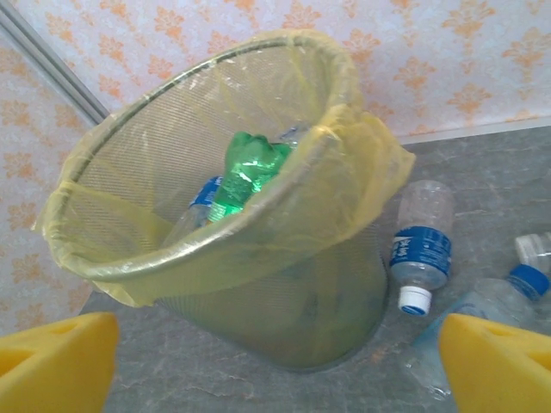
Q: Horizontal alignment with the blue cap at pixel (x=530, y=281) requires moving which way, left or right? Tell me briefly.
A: The blue cap at pixel (x=530, y=281)? right.
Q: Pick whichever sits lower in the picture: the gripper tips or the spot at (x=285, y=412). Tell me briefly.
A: The spot at (x=285, y=412) is lower in the picture.
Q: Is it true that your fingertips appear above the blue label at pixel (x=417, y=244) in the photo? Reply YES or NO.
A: NO.
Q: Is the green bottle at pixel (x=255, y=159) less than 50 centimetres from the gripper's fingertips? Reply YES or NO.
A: YES
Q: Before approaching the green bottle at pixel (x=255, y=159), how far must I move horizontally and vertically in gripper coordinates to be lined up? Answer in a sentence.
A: Move the gripper 2.1 centimetres to the left and 2.3 centimetres down.
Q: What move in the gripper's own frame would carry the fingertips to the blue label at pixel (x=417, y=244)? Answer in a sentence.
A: The TCP reaches the blue label at pixel (x=417, y=244) after a tool-frame translation of 15.1 centimetres to the right, 12.8 centimetres down and 24.0 centimetres forward.
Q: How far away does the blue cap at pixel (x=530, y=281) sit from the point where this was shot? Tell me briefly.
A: About 31.7 centimetres from the camera.
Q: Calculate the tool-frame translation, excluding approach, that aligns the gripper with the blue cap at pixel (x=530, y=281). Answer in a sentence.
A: In gripper coordinates, pointing the fingers straight at the blue cap at pixel (x=530, y=281) calls for a shift of 23.9 centimetres to the right and 13.3 centimetres down.
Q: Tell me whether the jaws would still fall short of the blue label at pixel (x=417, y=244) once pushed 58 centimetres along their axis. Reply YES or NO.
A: NO
